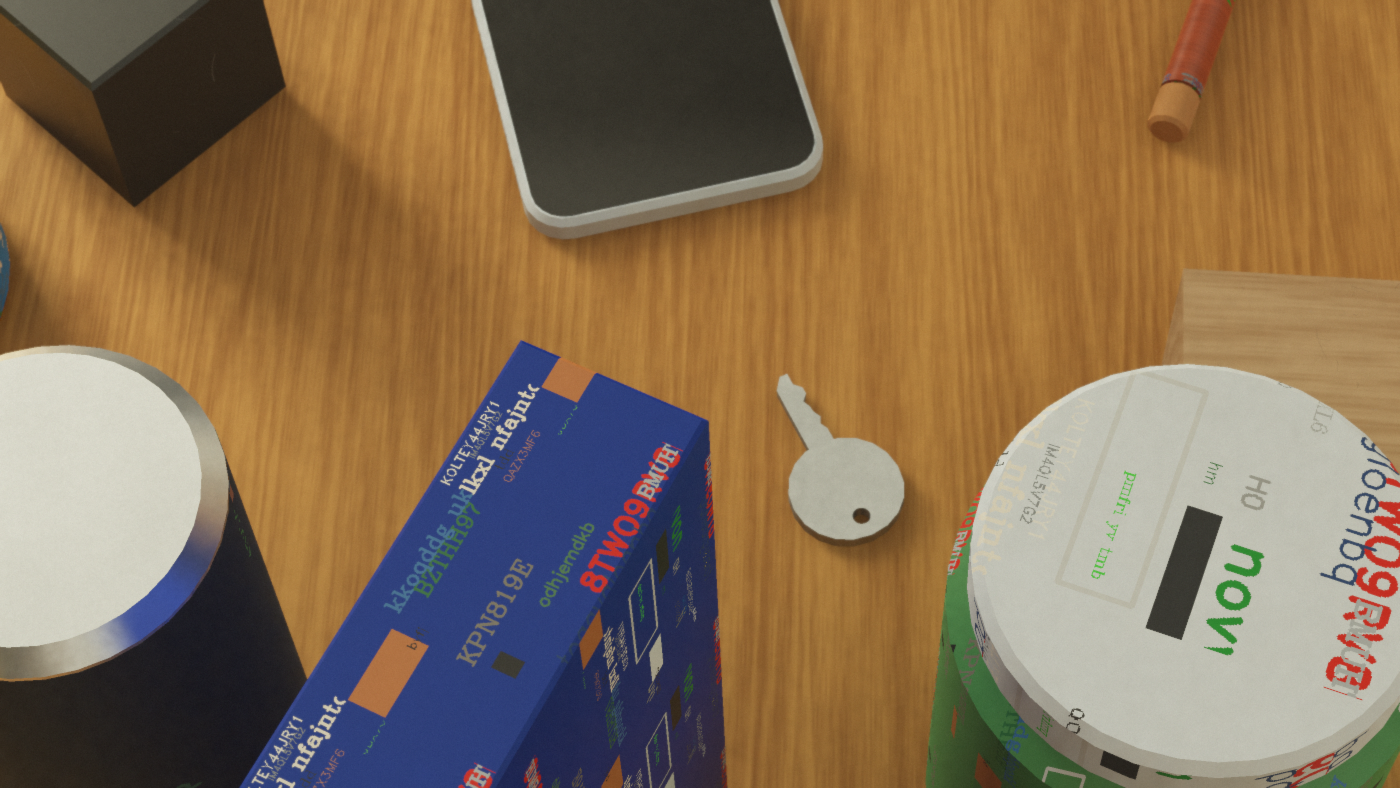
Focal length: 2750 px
Can you tell how far the key at 839,479 is from the camera, in cm? Tell me briefly.
Depth: 61.0 cm.
Given the surface at 1140,407 and the surface at 1389,782, return the one closer to the camera. Tell me briefly.
Should be the surface at 1140,407.
distance camera the surface at 614,42
In cm, please. Tell me briefly.
Approximately 66.7 cm.
For this image, is the jar at 1175,596 less than 19 cm away from the camera? True or false?
False
does the surface at 937,613 sit further than 31 cm away from the lens
True or false?
True
Estimate how far from the lens the surface at 1287,765 is. In cm, please. Tell me briefly.
46.1 cm from the camera.
